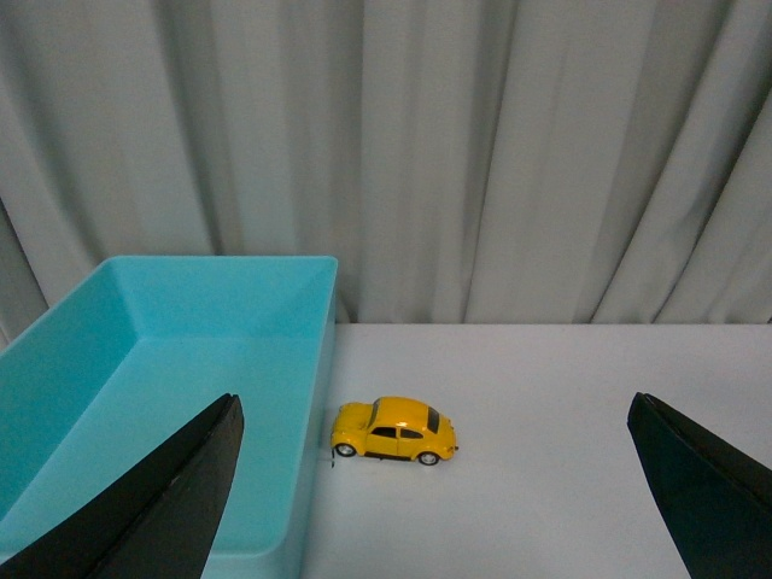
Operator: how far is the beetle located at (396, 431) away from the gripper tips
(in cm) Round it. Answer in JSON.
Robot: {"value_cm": 30}
